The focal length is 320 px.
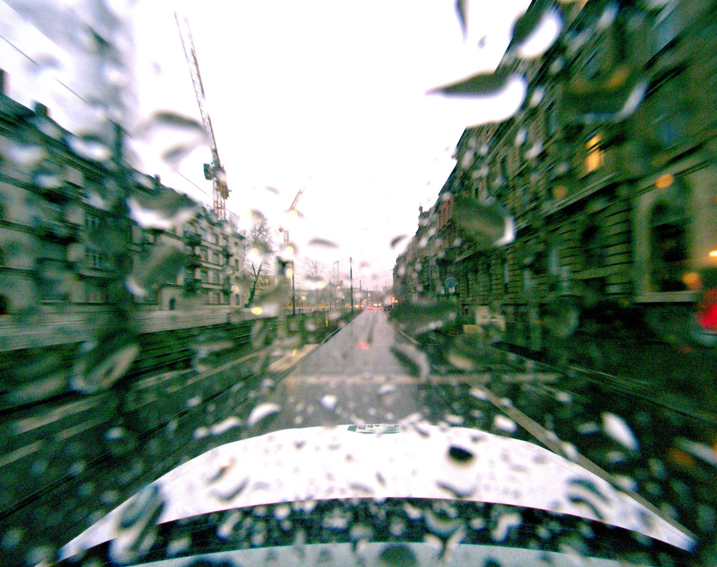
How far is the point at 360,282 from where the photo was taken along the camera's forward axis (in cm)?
5494

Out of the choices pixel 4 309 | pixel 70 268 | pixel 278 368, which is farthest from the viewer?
pixel 70 268

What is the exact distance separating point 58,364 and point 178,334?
35.9 feet

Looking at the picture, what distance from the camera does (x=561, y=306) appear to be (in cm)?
1753

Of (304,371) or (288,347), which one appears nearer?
(304,371)

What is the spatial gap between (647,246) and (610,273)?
1.97 m

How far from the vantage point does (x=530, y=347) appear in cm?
1051

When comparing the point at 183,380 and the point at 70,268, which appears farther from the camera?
the point at 70,268

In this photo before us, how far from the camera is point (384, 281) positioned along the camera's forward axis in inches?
2559

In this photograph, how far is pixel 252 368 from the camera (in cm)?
662

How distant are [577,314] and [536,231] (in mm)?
6070

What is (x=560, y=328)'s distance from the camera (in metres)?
16.1

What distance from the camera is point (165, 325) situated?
22.2 m

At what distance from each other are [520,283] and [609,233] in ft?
29.9

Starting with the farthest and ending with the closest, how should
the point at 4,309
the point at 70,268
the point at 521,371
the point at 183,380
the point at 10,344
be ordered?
the point at 70,268, the point at 4,309, the point at 10,344, the point at 521,371, the point at 183,380

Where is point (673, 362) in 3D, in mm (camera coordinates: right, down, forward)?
(7448, 1842, 7182)

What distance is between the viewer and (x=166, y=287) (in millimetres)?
39776

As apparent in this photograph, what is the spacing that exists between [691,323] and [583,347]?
12.6 ft

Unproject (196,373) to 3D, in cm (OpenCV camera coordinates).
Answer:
(-230, 128, 458)

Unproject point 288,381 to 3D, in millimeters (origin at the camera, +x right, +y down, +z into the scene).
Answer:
(-1444, 2018, 6591)

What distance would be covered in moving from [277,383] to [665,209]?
14414 mm

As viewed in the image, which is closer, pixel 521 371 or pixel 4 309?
pixel 521 371

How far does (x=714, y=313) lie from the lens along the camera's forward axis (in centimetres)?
877
